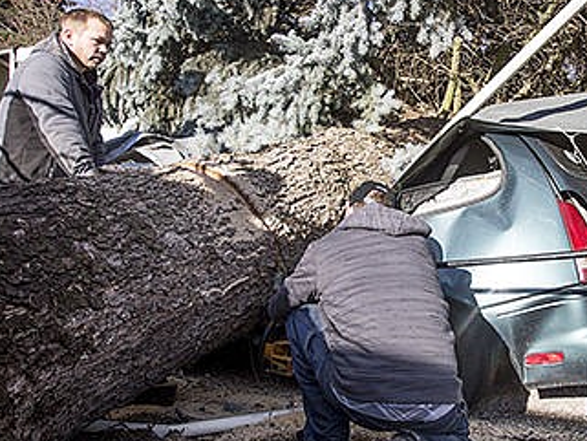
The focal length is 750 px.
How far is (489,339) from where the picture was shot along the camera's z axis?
3740mm

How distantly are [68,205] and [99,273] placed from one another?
0.31m

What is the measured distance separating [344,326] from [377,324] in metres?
0.16

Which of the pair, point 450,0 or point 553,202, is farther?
point 450,0

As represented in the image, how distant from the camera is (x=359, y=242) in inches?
131

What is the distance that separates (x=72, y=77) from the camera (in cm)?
424

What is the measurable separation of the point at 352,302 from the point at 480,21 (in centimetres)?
327

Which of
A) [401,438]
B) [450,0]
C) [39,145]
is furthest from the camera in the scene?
[450,0]

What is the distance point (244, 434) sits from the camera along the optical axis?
3506 mm

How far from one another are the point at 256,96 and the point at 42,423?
3.36 metres

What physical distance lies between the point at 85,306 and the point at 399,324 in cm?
126

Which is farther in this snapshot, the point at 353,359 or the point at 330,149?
the point at 330,149

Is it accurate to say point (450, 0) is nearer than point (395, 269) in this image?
No

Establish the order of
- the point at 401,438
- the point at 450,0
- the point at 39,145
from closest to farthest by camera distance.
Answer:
the point at 401,438, the point at 39,145, the point at 450,0

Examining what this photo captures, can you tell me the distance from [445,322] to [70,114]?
7.46 feet

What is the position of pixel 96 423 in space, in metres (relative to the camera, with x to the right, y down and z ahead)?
(-0.87, 0.90, 3.36)

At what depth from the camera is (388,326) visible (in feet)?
10.2

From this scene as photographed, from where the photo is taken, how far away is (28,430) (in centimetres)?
263

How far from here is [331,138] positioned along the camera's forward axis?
5.12 metres

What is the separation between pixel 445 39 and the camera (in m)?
5.24

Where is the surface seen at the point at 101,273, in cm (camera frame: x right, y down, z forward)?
(-73, 21, 295)

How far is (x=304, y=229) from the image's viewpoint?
433 cm

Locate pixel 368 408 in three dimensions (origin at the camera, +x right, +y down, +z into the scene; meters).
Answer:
(0.31, 0.78, 3.03)
